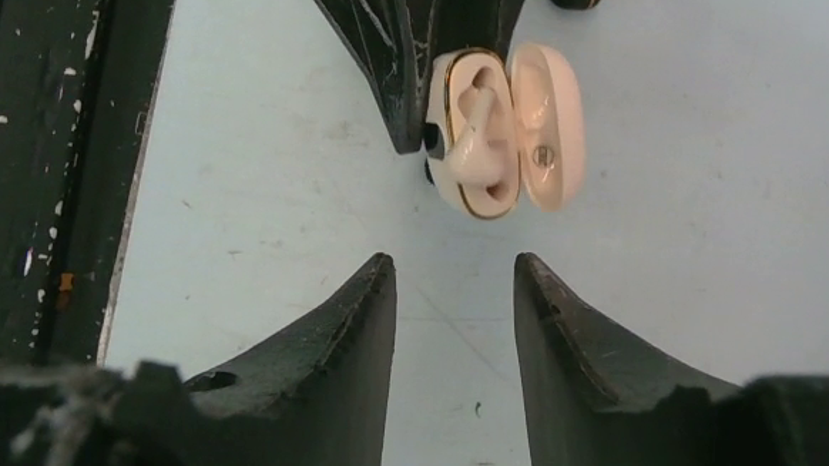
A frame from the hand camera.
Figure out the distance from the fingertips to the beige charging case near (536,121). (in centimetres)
~6.0 centimetres
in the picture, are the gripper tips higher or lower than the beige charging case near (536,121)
lower
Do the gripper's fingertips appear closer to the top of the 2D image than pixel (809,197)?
no
